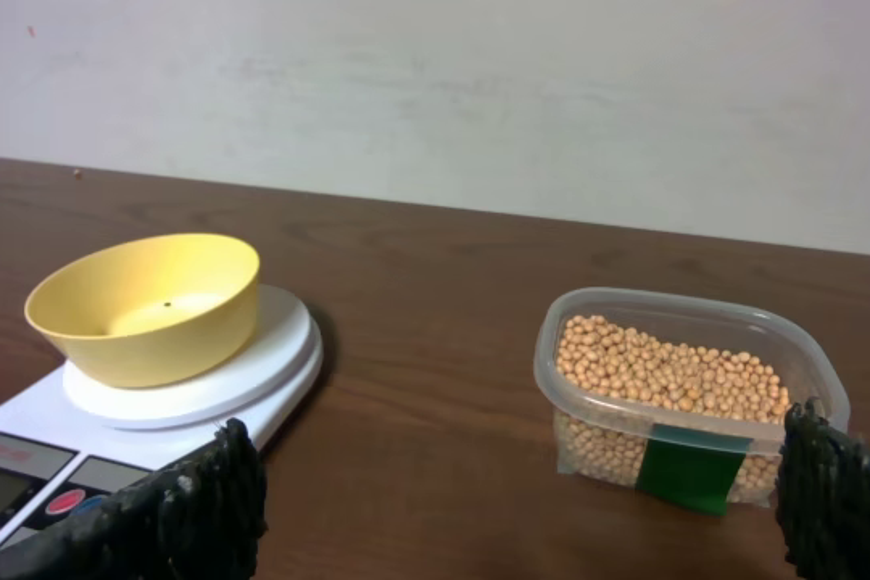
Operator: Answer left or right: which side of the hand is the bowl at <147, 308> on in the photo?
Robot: Left.
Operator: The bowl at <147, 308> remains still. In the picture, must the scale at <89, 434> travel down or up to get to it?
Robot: Up.
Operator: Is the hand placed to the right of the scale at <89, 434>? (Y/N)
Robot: Y.
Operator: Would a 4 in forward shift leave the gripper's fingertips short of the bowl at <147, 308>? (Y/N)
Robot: Y.
